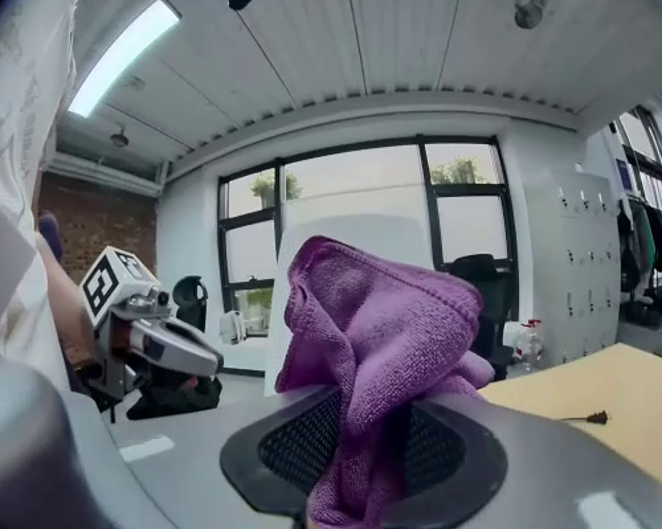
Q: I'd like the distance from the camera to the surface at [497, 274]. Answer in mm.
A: 948 mm.
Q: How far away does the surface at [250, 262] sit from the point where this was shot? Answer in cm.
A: 250.3 cm.
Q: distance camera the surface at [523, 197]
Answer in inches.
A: 55.4 in.
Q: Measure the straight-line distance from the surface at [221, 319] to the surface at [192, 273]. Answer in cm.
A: 73.7 cm.
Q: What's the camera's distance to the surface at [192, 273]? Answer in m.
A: 2.375 m.
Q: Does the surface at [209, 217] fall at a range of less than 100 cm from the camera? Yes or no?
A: No.
